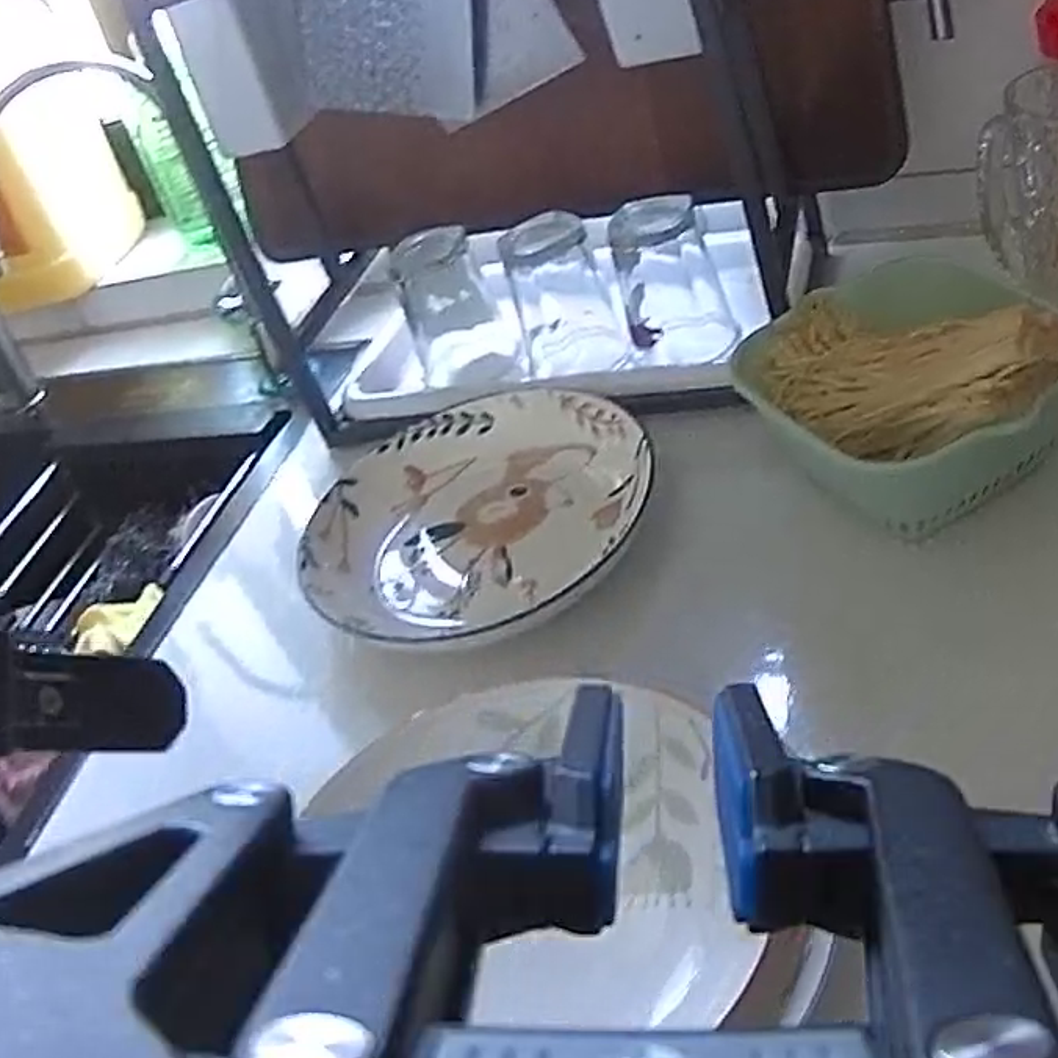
> Which is the more faraway one, the painted plate at 493,507 or the green basket?
The painted plate.
> Hey, how wide's the painted plate at 493,507?
7.3 inches.
